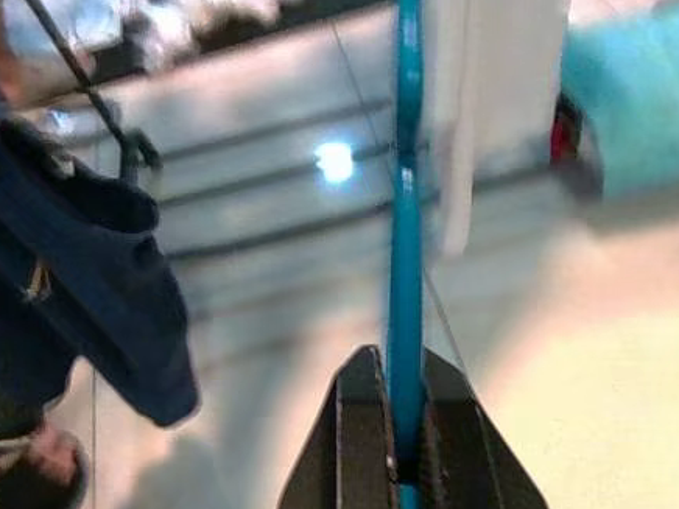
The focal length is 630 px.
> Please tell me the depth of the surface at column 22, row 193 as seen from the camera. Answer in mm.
The depth is 456mm.
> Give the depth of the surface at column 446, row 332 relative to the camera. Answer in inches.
Estimated at 38.4in.
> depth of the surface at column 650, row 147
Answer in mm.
It's roughly 918mm from the lens.
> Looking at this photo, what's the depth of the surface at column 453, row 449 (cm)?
7.6cm, roughly.
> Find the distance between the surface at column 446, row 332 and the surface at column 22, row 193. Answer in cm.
They're about 67.4cm apart.
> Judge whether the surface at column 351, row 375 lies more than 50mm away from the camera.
Yes.
